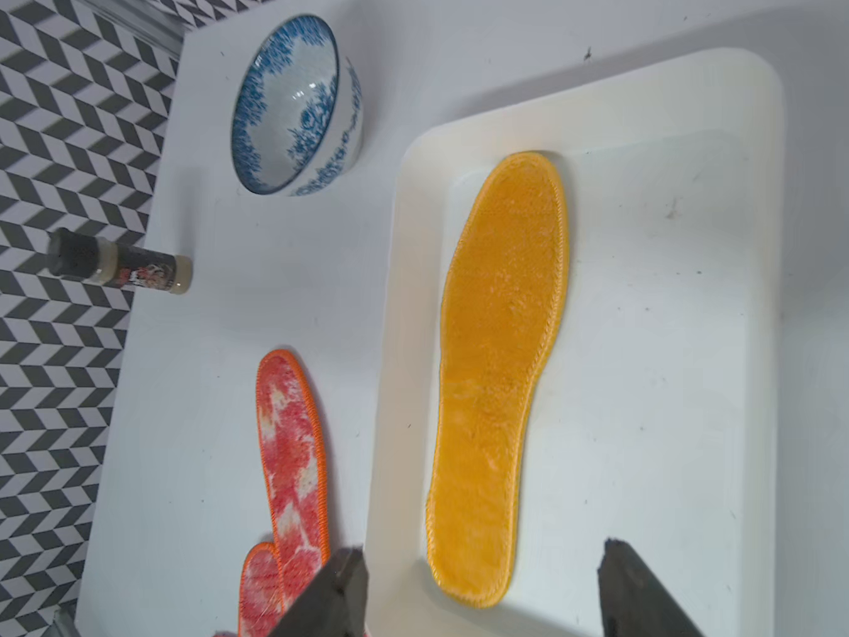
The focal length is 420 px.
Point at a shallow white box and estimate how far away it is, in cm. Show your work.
Location: (649, 455)
Endpoints: (383, 359), (774, 368)
Size in pixels = √((774 - 383)² + (368 - 359)²) = 391 px
Real size ≈ 18.8 cm
Distance from the camera = focal length · real size / size in pixels = 420 · 18.8 / 391 = 20.2 cm
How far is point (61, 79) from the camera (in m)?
0.48
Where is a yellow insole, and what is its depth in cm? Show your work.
Location: (507, 277)
Endpoints: (440, 368), (534, 384)
Size in pixels = √((534 - 440)² + (384 - 368)²) = 95 px
Real size ≈ 5.7 cm
Distance from the camera = focal length · real size / size in pixels = 420 · 5.7 / 95 = 25.2 cm
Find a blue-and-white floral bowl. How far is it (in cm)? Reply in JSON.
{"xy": [297, 115], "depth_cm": 35.4}
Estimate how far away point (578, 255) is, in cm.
22.6
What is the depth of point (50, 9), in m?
0.46
